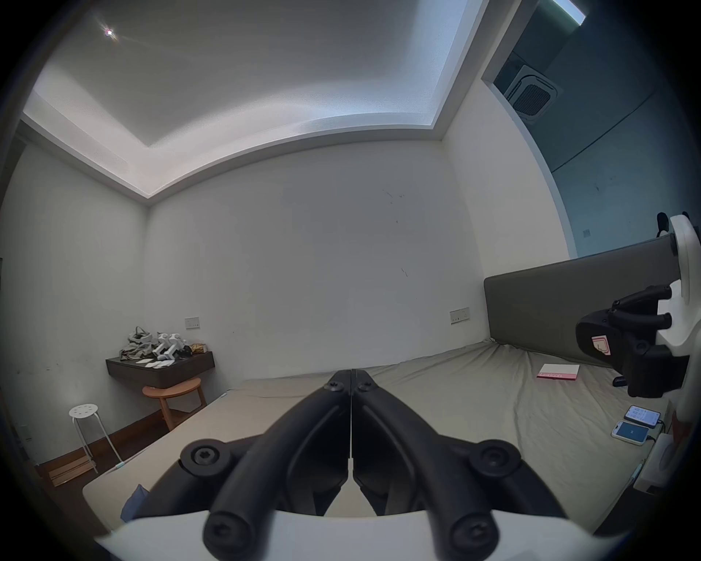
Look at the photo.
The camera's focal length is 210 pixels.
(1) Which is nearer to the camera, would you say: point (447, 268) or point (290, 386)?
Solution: Point (290, 386)
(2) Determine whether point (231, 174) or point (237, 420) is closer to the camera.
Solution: Point (237, 420)
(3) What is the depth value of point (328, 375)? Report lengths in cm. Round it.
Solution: 135cm
